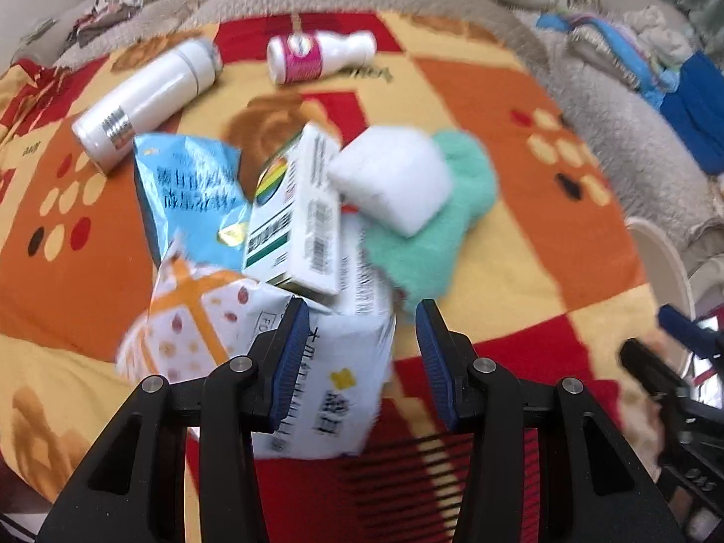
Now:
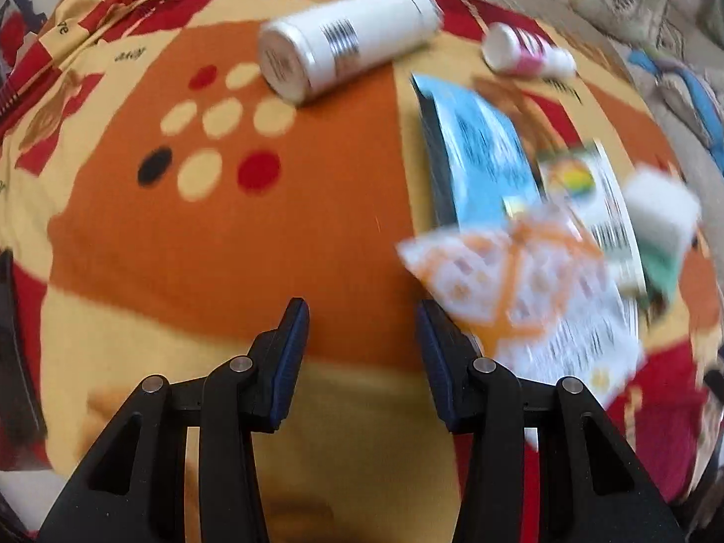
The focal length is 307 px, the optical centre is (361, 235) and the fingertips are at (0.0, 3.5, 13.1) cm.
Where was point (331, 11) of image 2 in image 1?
[121, 93]
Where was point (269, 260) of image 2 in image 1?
[79, 294]
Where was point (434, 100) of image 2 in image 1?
[138, 162]
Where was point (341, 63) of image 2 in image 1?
[118, 140]
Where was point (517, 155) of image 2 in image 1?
[226, 178]
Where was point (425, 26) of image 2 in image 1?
[199, 73]
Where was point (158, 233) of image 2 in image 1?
[35, 286]
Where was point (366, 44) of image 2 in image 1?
[138, 116]
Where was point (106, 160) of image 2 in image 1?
[14, 241]
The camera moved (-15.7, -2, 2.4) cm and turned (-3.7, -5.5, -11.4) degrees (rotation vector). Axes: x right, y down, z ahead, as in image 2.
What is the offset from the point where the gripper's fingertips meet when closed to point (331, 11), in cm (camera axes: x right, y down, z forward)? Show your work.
Same point in image 1: (121, 93)
Lens distortion: too large to triangulate
Estimated depth ≈ 17.1 cm
Right of the camera ≈ -2.1 cm
Down from the camera ≈ -15.6 cm
From the fingertips = (right, down, depth) - fingertips = (-2.1, -15.6, 17.1) - (0.0, 3.5, 13.1) = (-2.1, -19.1, 4.0) cm
Would closing now pinch that exact spot? no
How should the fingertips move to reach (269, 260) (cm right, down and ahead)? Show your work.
Same point in image 1: (79, 294)
Lens distortion: too large to triangulate
Estimated depth ≈ 15.3 cm
Right of the camera = (x - centre x) × depth / focal length = (269 - 361) × 15.3 / 307 = -4.6 cm
Down from the camera = (y - centre y) × depth / focal length = (260 - 235) × 15.3 / 307 = 1.2 cm
From the fingertips = (right, down, depth) - fingertips = (-4.6, 1.2, 15.3) - (0.0, 3.5, 13.1) = (-4.6, -2.3, 2.2) cm
Would closing now pinch that exact spot? no
